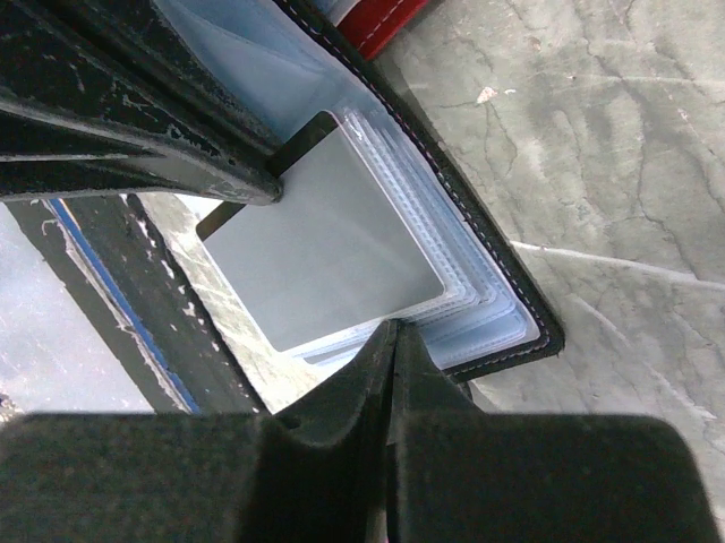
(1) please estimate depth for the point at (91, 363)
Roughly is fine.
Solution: about 36 centimetres
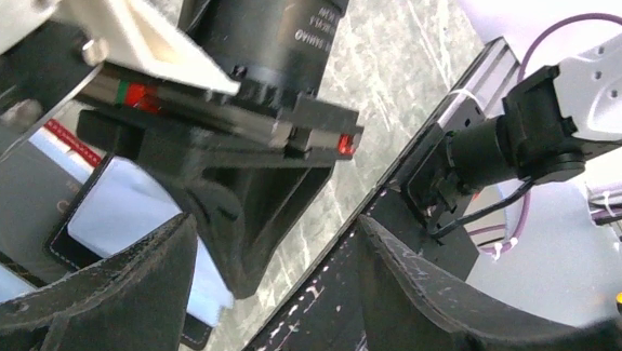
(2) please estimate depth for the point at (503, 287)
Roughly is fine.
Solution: about 49 centimetres
